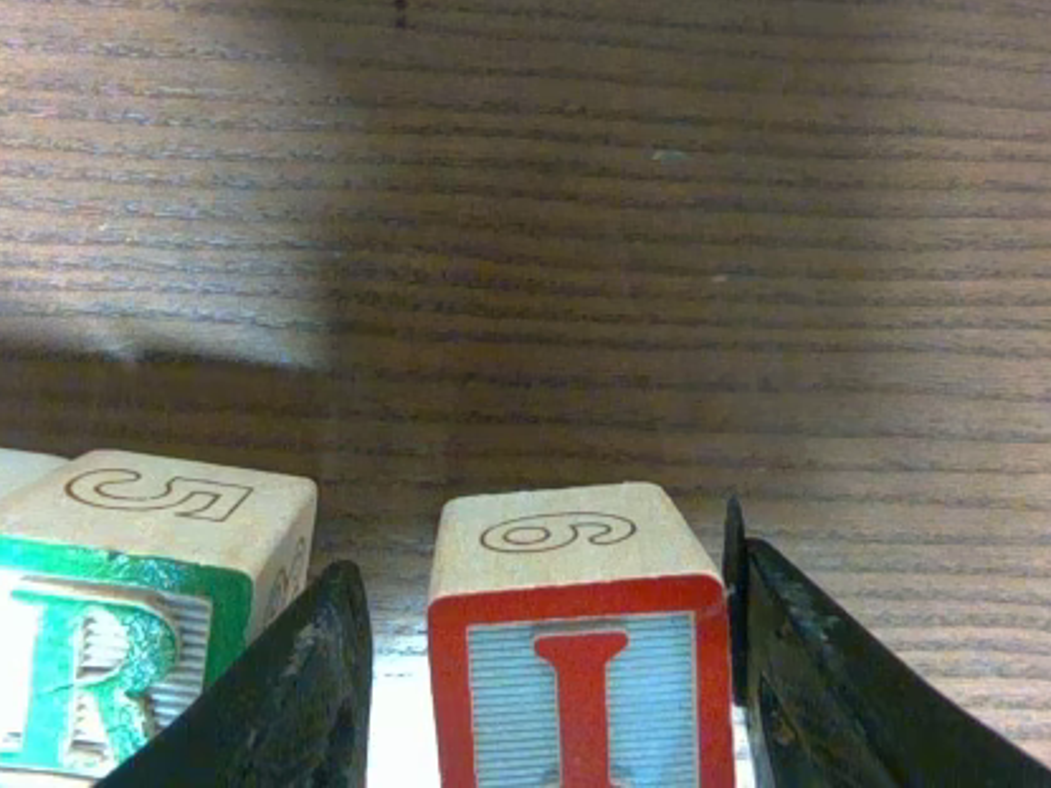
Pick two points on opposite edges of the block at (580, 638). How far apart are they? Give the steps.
Physical span ≈ 2.9 cm
Endpoints: (428, 645), (724, 633)
Apparent span = sqrt((724 - 428)^2 + (645 - 633)^2) = 296 px
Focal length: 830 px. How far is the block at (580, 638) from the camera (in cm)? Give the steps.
Depth = focal length * physical span / apparent span = 830 * 2.9 / 296 = 8.1 cm
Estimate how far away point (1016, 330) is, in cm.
11.1
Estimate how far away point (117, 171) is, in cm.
10.3
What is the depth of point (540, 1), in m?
0.10
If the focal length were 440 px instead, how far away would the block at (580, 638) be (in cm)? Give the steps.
Depth = focal length * physical span / apparent span = 440 * 2.9 / 296 = 4.3 cm
